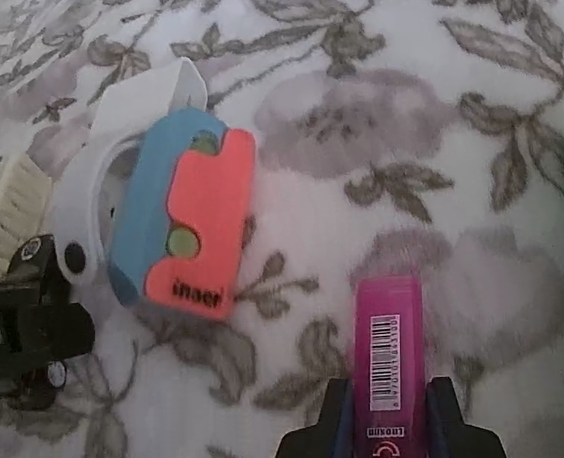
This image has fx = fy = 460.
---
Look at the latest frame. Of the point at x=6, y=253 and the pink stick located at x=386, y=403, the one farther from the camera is the point at x=6, y=253.
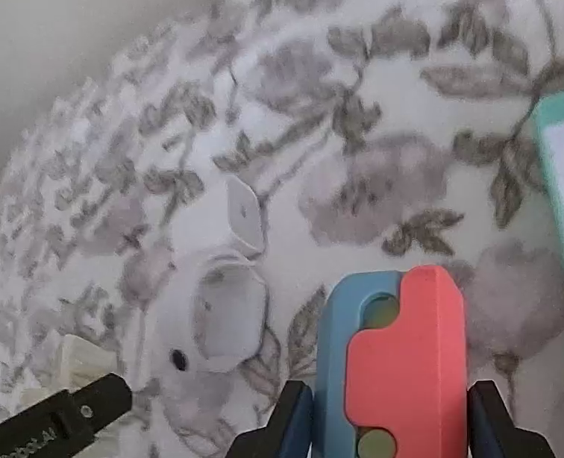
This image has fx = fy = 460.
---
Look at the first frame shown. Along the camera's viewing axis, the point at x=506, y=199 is 13.6 cm out.
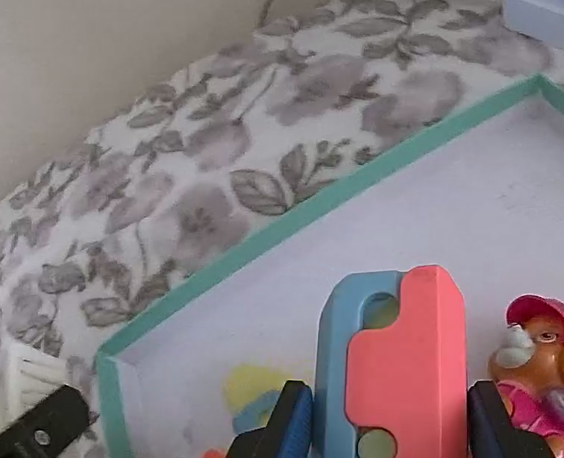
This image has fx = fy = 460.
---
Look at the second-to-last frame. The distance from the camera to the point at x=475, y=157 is 18.3 cm.
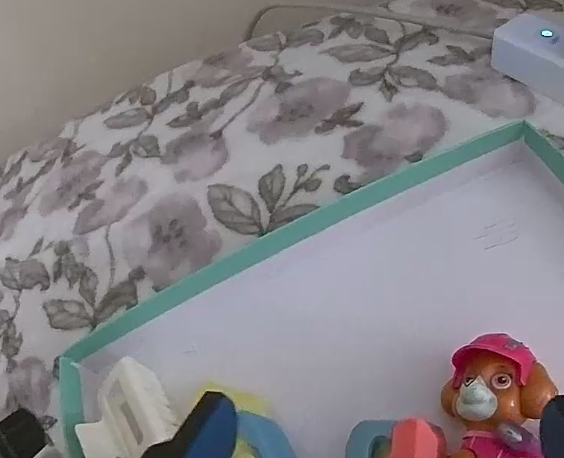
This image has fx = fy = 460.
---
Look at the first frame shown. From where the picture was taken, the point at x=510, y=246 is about 12.8 cm away.
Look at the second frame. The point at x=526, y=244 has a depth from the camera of 15.4 cm.
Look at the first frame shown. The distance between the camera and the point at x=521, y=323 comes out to 11.7 cm.
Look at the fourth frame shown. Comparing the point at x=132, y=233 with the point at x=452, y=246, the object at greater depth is the point at x=132, y=233.
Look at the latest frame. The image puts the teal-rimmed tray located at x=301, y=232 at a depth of 23.2 cm.
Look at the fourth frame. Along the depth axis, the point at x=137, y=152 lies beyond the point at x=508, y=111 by 10.2 cm.
